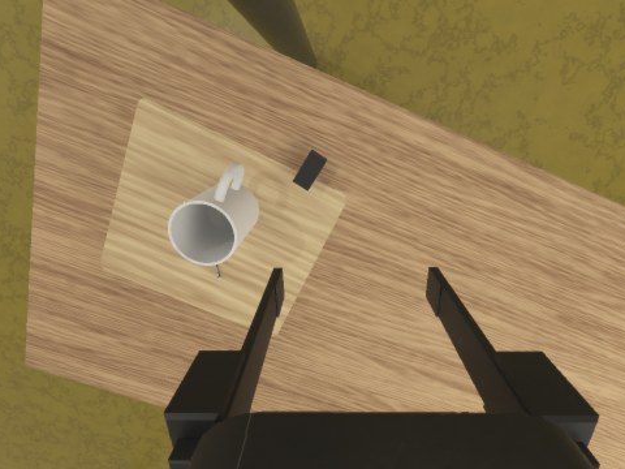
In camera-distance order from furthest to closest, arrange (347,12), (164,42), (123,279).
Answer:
1. (347,12)
2. (123,279)
3. (164,42)

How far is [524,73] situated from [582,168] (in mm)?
459

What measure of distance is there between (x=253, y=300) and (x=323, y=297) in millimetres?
102

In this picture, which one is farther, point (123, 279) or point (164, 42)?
point (123, 279)

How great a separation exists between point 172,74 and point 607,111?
1499mm

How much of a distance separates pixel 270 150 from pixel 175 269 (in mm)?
217

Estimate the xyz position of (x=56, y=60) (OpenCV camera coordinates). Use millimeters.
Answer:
(-284, -193, 359)

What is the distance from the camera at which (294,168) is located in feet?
1.249

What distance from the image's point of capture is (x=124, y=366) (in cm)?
51.7

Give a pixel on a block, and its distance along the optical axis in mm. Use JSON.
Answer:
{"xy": [310, 170], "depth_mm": 356}

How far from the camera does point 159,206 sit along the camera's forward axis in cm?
41.2

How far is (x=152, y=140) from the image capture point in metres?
0.382

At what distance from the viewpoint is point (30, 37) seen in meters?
1.185

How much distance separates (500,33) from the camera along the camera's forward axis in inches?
41.37

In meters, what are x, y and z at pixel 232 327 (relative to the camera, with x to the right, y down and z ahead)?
(-0.120, 0.141, 0.474)

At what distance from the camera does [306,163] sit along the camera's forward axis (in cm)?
35.3

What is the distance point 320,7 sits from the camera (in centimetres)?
107.2

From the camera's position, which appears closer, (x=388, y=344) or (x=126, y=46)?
(x=126, y=46)

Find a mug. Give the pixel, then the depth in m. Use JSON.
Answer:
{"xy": [208, 226], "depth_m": 0.400}
